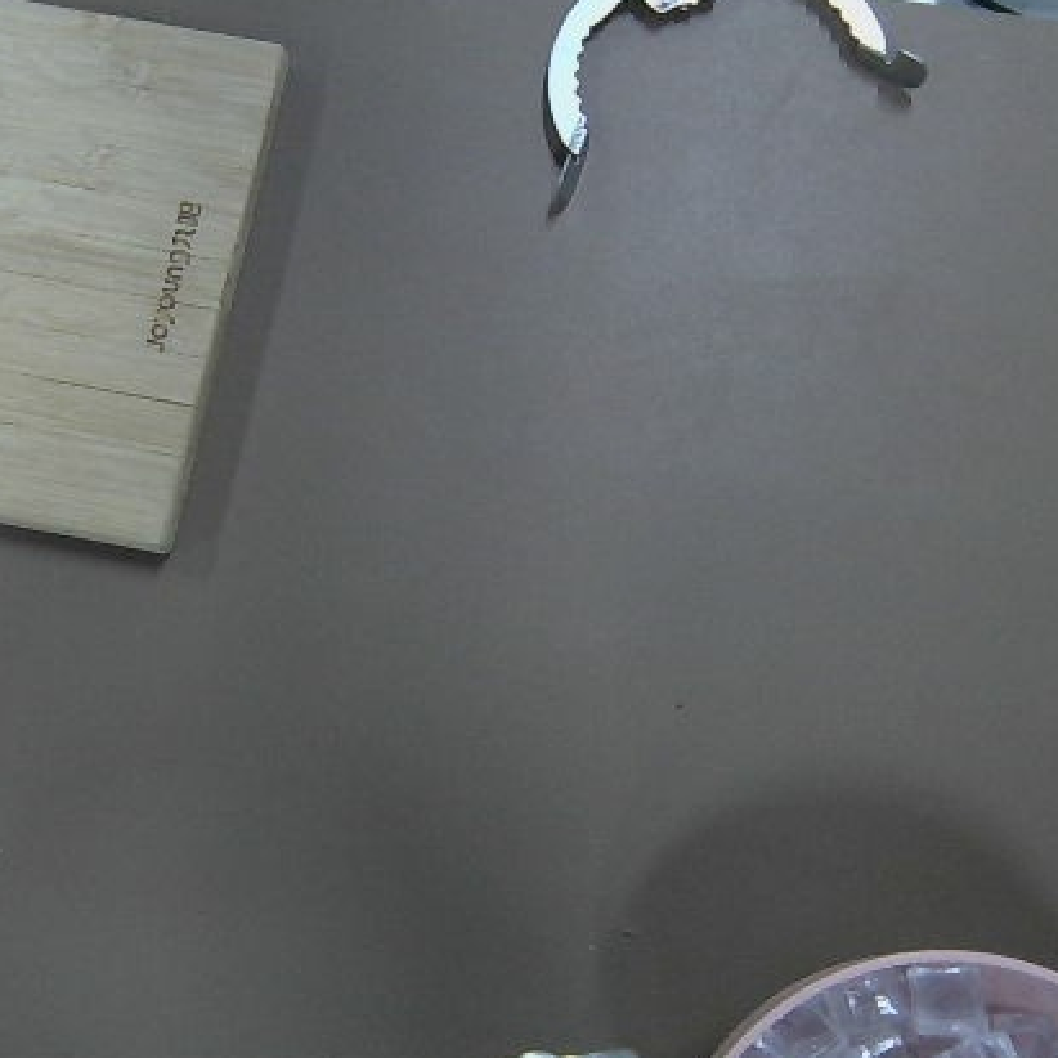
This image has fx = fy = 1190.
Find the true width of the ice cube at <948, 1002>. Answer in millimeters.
The true width of the ice cube at <948, 1002> is 24 millimeters.
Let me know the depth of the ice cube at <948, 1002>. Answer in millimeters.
The ice cube at <948, 1002> appears at a camera distance of 410 millimeters.
